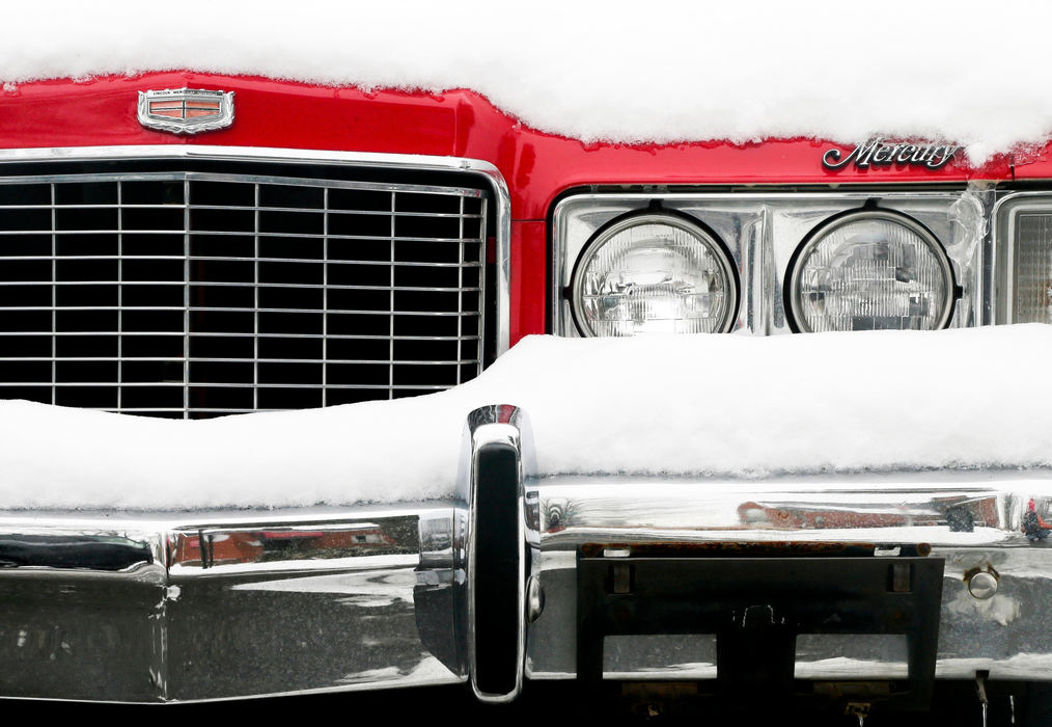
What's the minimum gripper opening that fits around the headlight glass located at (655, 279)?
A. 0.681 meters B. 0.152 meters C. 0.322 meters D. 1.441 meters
B.

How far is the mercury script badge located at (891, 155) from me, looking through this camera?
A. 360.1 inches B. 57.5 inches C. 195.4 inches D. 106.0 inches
B.

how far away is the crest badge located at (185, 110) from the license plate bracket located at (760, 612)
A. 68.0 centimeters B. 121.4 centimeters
A.

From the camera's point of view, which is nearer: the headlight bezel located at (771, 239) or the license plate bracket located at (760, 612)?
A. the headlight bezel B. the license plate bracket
B.

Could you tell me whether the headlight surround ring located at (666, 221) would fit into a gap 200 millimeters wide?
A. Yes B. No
A.

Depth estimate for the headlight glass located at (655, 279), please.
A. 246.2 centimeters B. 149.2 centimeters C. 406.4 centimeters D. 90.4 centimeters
B.

